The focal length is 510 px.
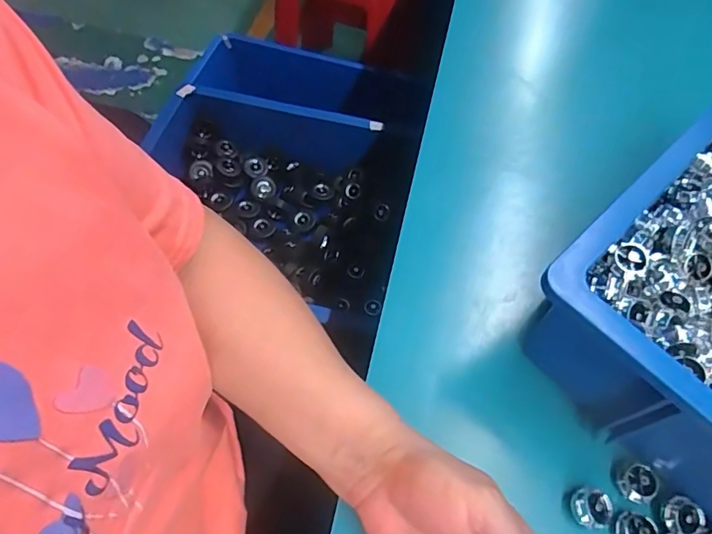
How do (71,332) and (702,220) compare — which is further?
(702,220)

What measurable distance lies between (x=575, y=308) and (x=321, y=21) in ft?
5.387

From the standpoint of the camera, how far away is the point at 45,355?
19.6cm

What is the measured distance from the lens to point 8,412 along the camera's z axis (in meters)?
0.182

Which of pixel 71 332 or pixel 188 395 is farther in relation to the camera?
pixel 188 395

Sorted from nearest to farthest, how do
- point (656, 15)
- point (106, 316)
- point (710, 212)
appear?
1. point (106, 316)
2. point (710, 212)
3. point (656, 15)

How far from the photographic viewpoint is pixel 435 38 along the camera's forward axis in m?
1.382

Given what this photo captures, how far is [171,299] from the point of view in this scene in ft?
0.875

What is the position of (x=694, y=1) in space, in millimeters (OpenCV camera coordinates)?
(678, -532, 1017)

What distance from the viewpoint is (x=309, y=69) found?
1324mm

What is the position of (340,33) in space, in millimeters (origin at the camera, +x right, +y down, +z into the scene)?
(-47, -750, 1656)

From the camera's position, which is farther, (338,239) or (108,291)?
(338,239)

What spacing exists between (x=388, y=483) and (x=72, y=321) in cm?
18.1

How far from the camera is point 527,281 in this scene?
40.8 cm

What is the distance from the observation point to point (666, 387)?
0.263 metres

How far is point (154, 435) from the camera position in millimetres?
248

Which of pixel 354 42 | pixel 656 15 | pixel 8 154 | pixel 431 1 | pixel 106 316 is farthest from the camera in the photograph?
pixel 354 42

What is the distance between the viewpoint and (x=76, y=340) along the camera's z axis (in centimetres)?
20.9

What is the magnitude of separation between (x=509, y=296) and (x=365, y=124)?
38.6cm

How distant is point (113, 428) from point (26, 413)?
4.0cm

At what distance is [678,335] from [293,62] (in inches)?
48.50

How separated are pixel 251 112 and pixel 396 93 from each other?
0.624 m

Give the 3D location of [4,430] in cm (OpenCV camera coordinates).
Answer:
(-12.1, 5.6, 18.0)
